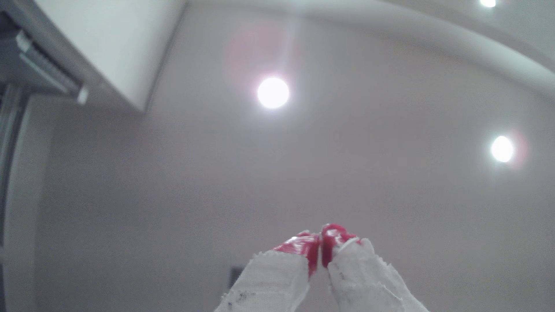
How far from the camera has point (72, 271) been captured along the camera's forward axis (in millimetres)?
819

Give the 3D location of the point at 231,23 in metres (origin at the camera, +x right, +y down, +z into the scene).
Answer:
(-0.174, -0.409, 0.957)

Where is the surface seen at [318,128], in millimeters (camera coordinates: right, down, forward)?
(71, -91, 930)

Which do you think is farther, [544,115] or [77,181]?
[544,115]

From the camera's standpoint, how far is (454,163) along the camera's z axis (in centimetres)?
94.0

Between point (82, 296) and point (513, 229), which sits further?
point (513, 229)

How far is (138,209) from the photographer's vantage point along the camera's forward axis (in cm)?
86.3

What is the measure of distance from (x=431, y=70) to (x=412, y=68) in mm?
66

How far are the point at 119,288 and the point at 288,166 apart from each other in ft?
1.928

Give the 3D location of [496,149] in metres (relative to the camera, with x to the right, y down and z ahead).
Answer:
(0.651, -0.044, 0.959)

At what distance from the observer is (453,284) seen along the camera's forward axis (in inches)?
34.63

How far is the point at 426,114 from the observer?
958mm

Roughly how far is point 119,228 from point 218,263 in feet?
0.960

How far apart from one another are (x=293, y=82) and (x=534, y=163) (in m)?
0.874

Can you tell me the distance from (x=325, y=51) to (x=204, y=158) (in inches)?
17.44

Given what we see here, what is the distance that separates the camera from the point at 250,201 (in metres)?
0.888

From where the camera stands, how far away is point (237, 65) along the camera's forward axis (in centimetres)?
94.0

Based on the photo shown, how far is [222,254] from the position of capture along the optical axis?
86.2 cm

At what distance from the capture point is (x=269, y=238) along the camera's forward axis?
0.876 meters

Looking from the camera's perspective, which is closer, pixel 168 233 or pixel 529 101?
pixel 168 233

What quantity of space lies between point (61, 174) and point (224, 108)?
1.794ft
